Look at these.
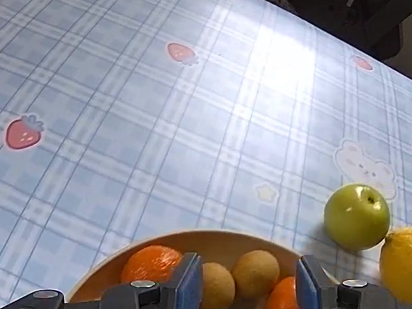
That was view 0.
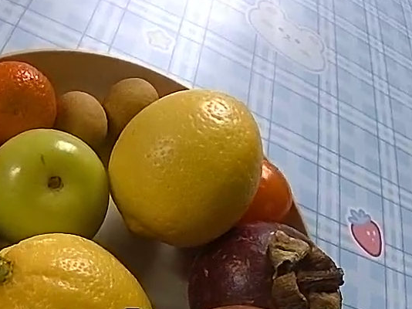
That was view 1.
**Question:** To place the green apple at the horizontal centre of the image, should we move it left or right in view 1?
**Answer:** right

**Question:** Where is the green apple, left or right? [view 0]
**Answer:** right

